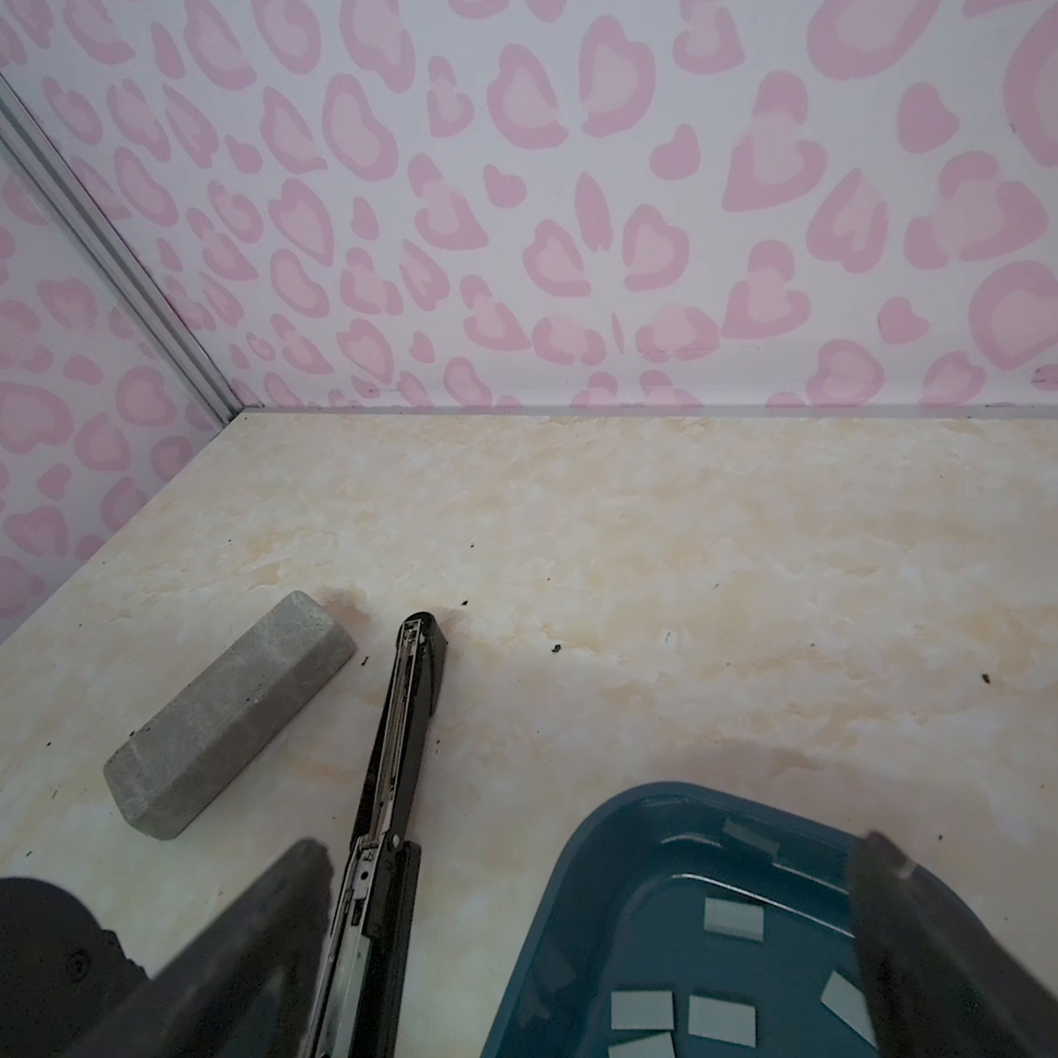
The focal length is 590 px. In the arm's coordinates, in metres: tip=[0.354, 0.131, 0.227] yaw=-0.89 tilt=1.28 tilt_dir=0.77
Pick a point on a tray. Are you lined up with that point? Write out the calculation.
Tray: pixel (674, 843)
Spot straight below the gripper: below the picture
Error right in the picture ≈ -0.008 m
Error up in the picture ≈ 0.068 m
Picture right, in the arm's axes = (cos(yaw), sin(yaw)) = (cos(-0.89), sin(-0.89)) = (0.629, -0.777)
Picture up, in the arm's axes = (-sin(yaw), cos(yaw)) = (0.777, 0.629)
Move = error right · picture right + error up · picture up = -0.008 · (0.629, -0.777) + 0.068 · (0.777, 0.629) = (0.048, 0.049) m
Goal = tip + move = (0.354, 0.131) + (0.048, 0.049) = (0.402, 0.180) m
Distance to move = √(0.048² + 0.049²) = 0.069 m
Lined up (within 0.02 m)? 0.069 ≥ 0.02, so no
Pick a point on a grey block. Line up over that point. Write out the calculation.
Grey block: pixel (215, 725)
Spot straight below the gripper: below the picture
Error right in the picture ≈ -0.297 m
Error up in the picture ≈ 0.164 m
Picture right, in the arm's axes = (cos(yaw), sin(yaw)) = (cos(-0.89), sin(-0.89)) = (0.629, -0.777)
Picture up, in the arm's axes = (-sin(yaw), cos(yaw)) = (0.777, 0.629)
Move = error right · picture right + error up · picture up = -0.297 · (0.629, -0.777) + 0.164 · (0.777, 0.629) = (-0.059, 0.334) m
Goal = tip + move = (0.354, 0.131) + (-0.059, 0.334) = (0.295, 0.465) m
Distance to move = √((-0.059)² + 0.334²) = 0.339 m
Lined up before moving (within 0.02 m)? 0.339 ≥ 0.02, so no
